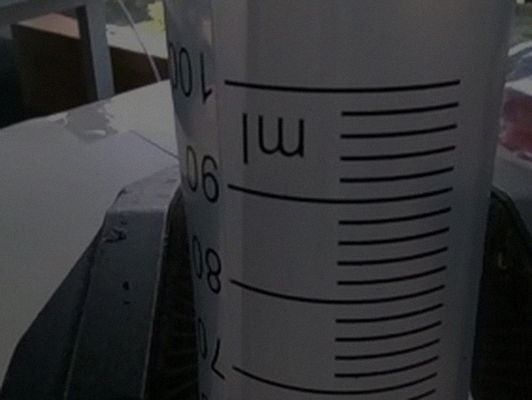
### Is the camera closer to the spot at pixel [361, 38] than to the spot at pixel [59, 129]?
Yes.

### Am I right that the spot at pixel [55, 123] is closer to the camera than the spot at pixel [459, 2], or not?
No.

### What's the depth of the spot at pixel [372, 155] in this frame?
0.067 m.

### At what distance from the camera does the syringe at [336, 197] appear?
0.068 m.

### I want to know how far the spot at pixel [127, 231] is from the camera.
0.076 m.

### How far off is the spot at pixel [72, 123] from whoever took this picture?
0.541 m.

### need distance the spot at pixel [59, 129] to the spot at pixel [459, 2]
0.496 m.

